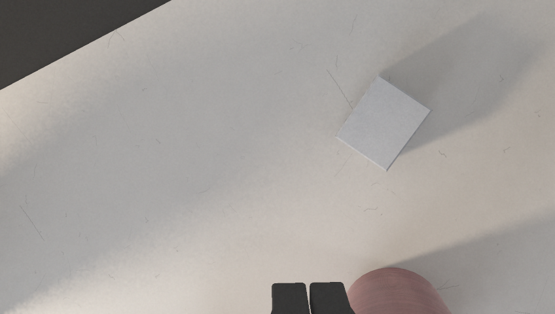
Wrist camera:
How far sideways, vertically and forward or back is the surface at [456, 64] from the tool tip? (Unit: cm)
right 7.8 / up 5.8 / forward 10.2
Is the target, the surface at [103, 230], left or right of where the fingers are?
left
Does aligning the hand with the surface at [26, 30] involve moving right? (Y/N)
N
